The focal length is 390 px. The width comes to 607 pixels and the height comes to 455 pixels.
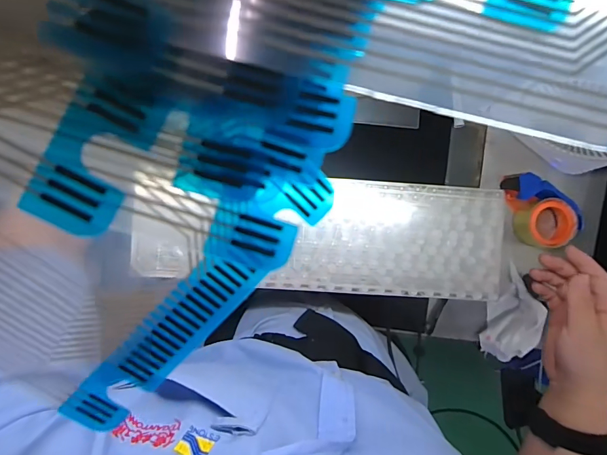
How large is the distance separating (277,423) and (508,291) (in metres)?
0.574

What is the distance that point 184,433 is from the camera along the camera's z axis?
23.0cm

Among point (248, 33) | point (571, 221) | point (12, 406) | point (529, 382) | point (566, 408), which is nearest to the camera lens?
point (248, 33)

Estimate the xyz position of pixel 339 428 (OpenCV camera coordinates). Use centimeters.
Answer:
(2.8, 15.5, 29.7)

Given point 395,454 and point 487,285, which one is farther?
point 487,285

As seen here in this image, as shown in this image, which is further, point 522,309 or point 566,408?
point 522,309

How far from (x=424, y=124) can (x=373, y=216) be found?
13.06 inches

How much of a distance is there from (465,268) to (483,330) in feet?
1.005

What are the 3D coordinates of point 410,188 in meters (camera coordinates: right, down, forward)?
(0.124, -0.045, 0.458)

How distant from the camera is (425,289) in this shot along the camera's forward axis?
0.454 m

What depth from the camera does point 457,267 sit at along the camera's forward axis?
45.8 cm

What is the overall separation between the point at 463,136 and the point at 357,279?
16.42 inches

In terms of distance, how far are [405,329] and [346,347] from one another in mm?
278

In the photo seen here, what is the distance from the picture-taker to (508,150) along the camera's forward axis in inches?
28.46

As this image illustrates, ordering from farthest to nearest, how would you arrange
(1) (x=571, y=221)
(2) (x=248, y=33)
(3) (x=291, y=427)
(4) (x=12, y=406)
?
1. (1) (x=571, y=221)
2. (3) (x=291, y=427)
3. (4) (x=12, y=406)
4. (2) (x=248, y=33)

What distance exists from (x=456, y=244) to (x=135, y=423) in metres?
0.371

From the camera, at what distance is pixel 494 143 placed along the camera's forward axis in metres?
0.712

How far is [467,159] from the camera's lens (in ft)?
2.354

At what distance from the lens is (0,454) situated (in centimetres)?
18.0

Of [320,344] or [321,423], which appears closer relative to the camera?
[321,423]

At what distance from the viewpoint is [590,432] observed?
40.0 cm

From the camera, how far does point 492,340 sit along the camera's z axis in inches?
27.59

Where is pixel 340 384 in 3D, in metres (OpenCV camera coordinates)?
(0.032, 0.137, 0.337)
